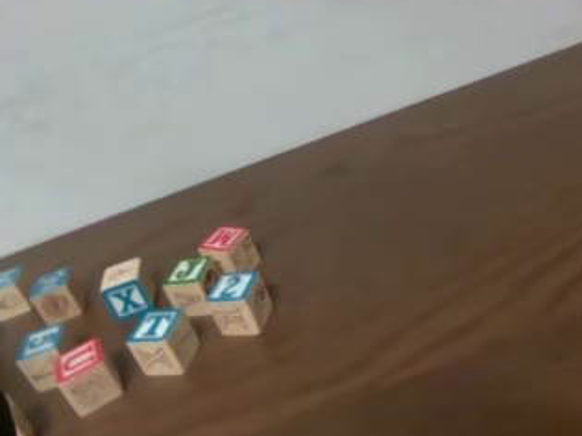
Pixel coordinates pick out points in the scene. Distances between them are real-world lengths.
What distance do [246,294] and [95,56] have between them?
30.3 cm

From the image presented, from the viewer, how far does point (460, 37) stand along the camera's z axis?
23.59 inches

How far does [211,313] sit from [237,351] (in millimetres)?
30

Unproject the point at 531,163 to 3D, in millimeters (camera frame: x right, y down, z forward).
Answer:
(183, -42, 451)

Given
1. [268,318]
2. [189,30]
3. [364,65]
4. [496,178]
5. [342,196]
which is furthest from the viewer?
[364,65]

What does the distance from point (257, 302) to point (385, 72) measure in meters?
0.315

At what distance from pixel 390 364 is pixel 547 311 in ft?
0.296

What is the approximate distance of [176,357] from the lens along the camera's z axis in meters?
0.374

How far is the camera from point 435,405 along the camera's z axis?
11.67 inches

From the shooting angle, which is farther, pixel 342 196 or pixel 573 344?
pixel 342 196

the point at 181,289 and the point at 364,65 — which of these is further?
the point at 364,65

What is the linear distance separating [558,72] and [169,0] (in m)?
0.375

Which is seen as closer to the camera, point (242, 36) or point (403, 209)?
point (403, 209)

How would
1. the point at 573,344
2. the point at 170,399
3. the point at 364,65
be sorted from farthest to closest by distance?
the point at 364,65, the point at 170,399, the point at 573,344

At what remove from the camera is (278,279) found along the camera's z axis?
17.04 inches

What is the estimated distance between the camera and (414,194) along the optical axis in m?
0.470

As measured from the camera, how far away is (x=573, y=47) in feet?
2.006

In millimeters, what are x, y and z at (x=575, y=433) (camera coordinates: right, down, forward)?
(125, 94, 259)

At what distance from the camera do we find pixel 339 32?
57.7 centimetres

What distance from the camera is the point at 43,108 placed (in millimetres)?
566

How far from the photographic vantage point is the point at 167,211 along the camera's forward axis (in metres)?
0.593

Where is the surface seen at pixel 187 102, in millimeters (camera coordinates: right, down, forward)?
(-100, -112, 585)

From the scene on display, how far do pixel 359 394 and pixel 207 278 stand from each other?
0.481 feet
